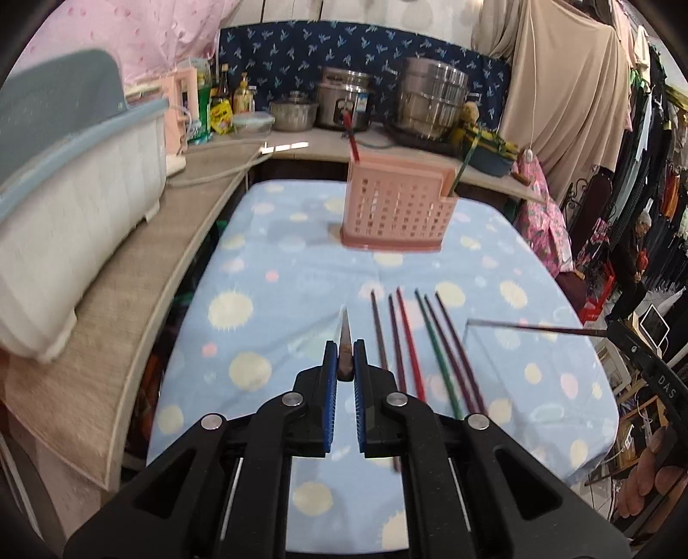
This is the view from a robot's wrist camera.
distance from camera to the red chopstick seen at (x=352, y=141)?
Options: 20 inches | 32 inches | 12 inches
12 inches

distance from camera to the rice cooker seen at (x=344, y=103)?
Options: 47 inches | 68 inches | 33 inches | 23 inches
33 inches

distance from camera to the spot at pixel (x=276, y=273)?
Options: 9 inches | 15 inches
15 inches

distance from camera to the pink slotted utensil basket seen at (x=398, y=207)?
Options: 15 inches | 27 inches | 49 inches | 9 inches
15 inches

distance from camera to the steel steamer pot seen at (x=430, y=99)?
Options: 30 inches | 7 inches | 3 inches | 14 inches
30 inches

